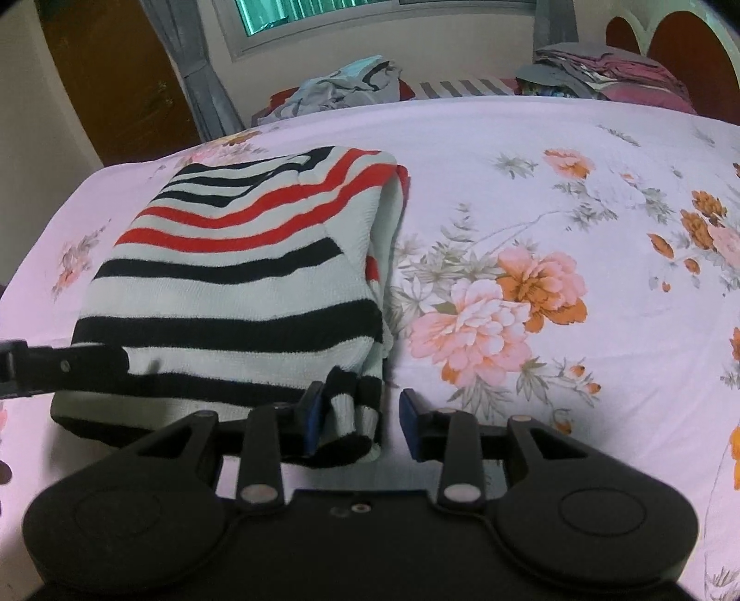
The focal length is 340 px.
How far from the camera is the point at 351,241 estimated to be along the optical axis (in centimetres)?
19.2

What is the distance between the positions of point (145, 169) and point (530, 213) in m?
0.556

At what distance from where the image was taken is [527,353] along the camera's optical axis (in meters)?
0.154

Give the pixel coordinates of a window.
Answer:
(314, 18)

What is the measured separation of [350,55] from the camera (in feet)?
4.267

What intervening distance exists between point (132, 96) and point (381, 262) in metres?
2.002

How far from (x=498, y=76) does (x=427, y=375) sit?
5.970ft

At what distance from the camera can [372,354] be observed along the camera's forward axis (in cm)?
16.0

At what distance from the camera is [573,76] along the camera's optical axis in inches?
29.32

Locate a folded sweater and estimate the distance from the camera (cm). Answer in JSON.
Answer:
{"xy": [241, 287], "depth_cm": 18.5}

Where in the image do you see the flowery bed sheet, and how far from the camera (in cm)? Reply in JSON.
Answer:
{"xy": [531, 194], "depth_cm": 23.1}

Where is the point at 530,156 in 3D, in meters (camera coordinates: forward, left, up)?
(0.268, -0.155, 0.147)

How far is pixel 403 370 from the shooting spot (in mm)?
163

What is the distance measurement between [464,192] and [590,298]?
0.127 m

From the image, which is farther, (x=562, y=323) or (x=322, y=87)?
(x=322, y=87)

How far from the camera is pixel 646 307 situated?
0.152 metres

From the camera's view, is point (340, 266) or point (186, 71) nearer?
point (340, 266)

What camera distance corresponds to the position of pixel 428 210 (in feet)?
0.768

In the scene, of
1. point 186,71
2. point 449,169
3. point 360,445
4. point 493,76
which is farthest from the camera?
point 493,76

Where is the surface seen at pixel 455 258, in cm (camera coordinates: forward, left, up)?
(20.0, -5.6, 3.4)
